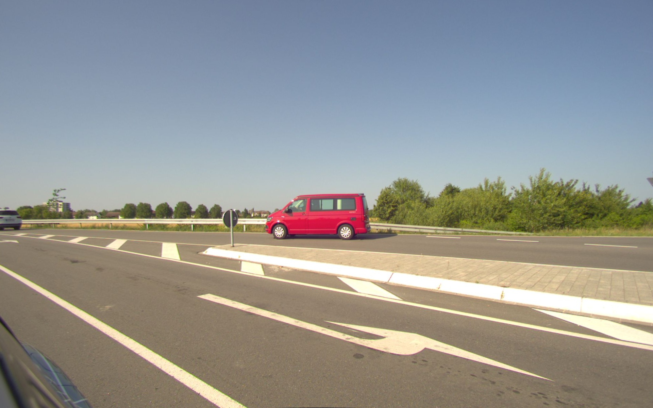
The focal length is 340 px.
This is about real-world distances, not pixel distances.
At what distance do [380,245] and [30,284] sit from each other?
9993 millimetres

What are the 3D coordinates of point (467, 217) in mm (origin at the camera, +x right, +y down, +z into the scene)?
(14804, 1453, 34407)

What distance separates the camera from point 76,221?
88.8ft

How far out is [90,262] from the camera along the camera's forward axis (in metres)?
9.93

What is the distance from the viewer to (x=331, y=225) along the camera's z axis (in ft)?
47.8

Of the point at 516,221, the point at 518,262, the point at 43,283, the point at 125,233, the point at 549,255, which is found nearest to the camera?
the point at 43,283

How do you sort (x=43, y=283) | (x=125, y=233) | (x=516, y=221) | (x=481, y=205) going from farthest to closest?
(x=481, y=205) → (x=516, y=221) → (x=125, y=233) → (x=43, y=283)

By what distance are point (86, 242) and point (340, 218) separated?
11.7 meters

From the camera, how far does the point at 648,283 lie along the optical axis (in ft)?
18.3

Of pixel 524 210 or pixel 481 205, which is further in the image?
pixel 481 205

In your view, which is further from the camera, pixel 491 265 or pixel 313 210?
pixel 313 210

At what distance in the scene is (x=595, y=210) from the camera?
32.6 metres

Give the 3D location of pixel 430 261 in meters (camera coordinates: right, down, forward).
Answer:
(2.59, 1.35, 8.04)

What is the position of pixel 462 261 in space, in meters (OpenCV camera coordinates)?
(3.31, 1.35, 7.99)

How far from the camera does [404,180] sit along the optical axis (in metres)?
69.8

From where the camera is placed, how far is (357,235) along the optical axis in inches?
564

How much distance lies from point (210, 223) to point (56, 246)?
8065 millimetres

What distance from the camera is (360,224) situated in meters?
14.6

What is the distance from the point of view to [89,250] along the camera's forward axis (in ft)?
41.6

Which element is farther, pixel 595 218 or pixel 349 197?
pixel 595 218

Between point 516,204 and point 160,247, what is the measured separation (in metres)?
29.3

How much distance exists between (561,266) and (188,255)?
10.0 metres

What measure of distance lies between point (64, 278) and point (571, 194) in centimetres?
3780
